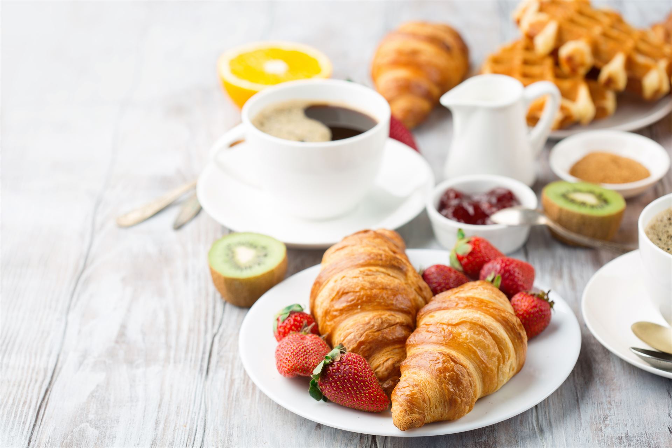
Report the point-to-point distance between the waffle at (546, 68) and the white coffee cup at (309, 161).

My estimate is 27.9 centimetres.

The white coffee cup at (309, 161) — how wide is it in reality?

About 9.9 centimetres, judging by the image.

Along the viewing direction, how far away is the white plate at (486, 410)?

Its depth is about 58.1 centimetres.

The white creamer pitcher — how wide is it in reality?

About 9.2 centimetres across.

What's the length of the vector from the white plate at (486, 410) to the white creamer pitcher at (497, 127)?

Looks like 27.7 centimetres.

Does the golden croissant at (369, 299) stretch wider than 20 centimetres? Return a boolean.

false

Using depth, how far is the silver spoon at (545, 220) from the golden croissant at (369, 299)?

17.5 centimetres

